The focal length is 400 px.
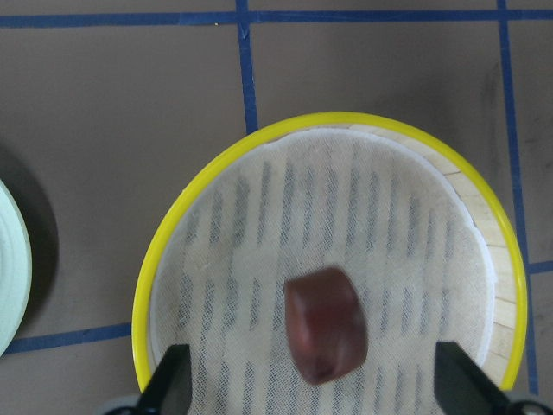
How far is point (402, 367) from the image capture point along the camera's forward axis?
27.2 cm

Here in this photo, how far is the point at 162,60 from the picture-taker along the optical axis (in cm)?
31.5

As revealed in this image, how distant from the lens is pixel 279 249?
260 mm

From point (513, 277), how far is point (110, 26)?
0.335 m

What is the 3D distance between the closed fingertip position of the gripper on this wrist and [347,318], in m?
0.085

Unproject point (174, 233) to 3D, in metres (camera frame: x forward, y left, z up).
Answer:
(0.229, 0.061, -0.015)

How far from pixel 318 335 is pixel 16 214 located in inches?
8.51

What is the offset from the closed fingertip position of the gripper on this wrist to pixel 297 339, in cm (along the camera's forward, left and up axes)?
(7.9, 0.1, -2.1)

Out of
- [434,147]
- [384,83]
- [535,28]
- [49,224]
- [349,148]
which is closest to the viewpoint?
[434,147]

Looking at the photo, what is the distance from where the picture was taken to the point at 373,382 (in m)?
0.268

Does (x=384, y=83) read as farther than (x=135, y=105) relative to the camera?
Yes

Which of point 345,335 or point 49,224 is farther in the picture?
point 49,224

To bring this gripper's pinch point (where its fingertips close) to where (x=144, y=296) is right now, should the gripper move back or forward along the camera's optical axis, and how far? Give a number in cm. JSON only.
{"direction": "forward", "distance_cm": 4.9}

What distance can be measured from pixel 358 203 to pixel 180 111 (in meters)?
0.159

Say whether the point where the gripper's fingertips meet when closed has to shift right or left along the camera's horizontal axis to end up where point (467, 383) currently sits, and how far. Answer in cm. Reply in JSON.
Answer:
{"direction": "right", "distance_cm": 4.5}

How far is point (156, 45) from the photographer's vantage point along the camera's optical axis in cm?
31.4

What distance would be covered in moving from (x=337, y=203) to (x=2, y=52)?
27.0cm

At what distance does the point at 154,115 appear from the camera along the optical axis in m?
0.314

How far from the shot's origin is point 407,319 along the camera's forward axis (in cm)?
27.4

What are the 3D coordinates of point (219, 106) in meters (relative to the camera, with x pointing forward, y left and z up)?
(0.323, 0.049, 0.081)

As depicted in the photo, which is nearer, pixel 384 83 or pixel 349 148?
pixel 349 148

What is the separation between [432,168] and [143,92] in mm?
222

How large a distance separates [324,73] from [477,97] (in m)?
0.146

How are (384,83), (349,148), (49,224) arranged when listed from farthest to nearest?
(384,83)
(49,224)
(349,148)

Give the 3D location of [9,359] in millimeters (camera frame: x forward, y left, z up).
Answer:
(293, 200, -113)

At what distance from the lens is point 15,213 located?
0.888 ft

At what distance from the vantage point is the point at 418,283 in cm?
27.5
